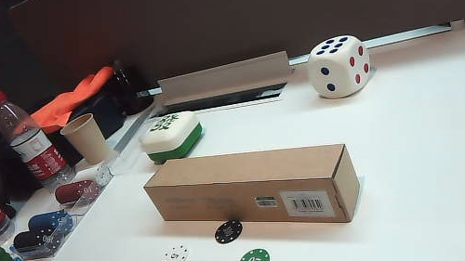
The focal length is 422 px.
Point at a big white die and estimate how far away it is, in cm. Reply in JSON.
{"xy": [339, 66], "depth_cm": 69.2}
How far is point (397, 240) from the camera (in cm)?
44.0
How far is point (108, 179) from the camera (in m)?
0.83
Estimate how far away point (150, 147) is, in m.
0.78
